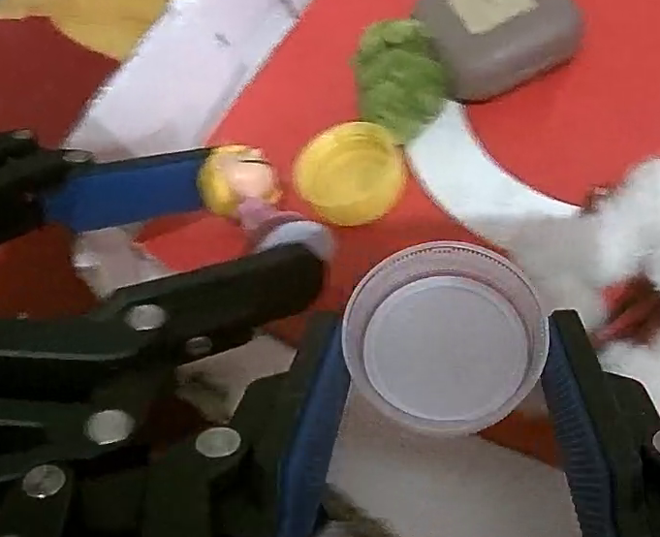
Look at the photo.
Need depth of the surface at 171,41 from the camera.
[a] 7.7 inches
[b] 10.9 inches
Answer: [a]
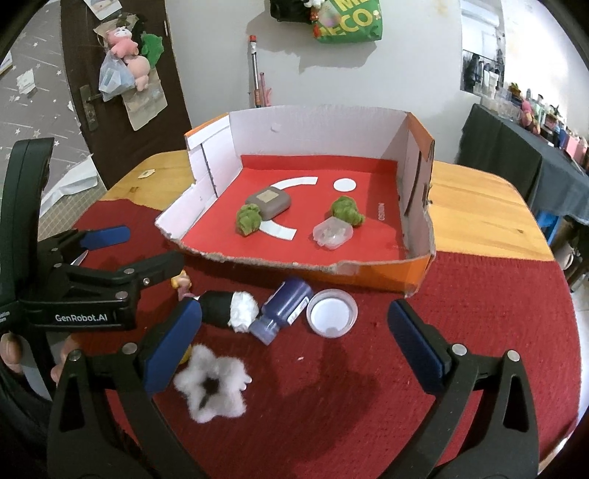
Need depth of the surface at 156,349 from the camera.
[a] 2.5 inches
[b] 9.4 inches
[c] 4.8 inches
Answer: [a]
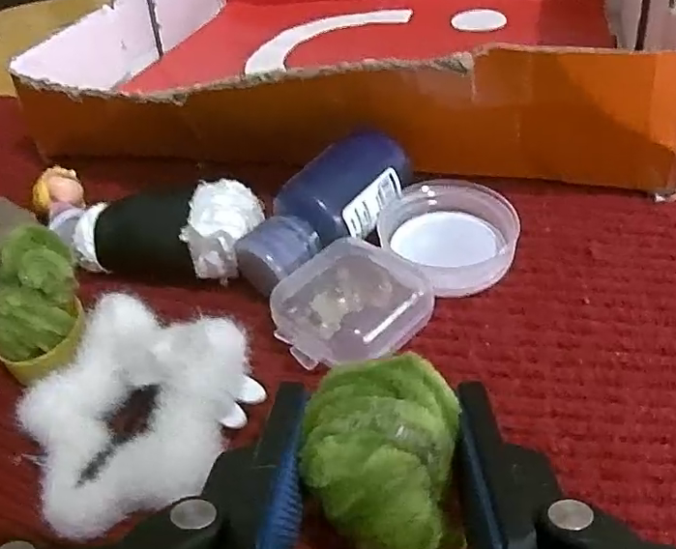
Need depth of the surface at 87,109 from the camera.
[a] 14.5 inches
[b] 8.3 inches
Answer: [b]
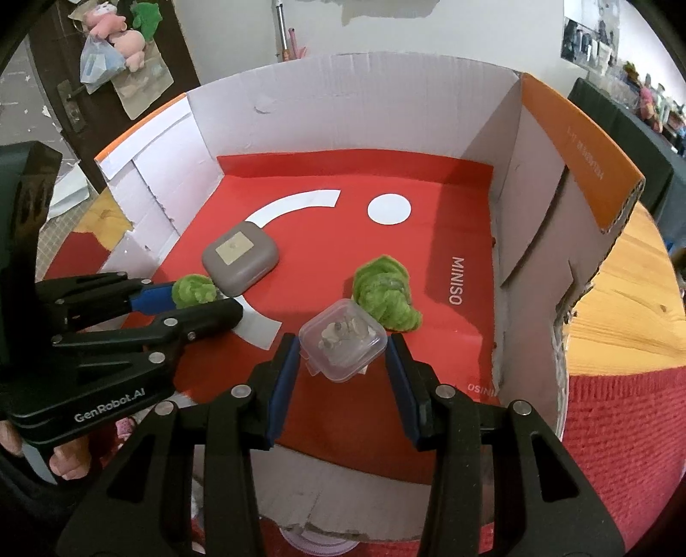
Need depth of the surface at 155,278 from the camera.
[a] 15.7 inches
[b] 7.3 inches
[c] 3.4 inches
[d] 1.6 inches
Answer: [b]
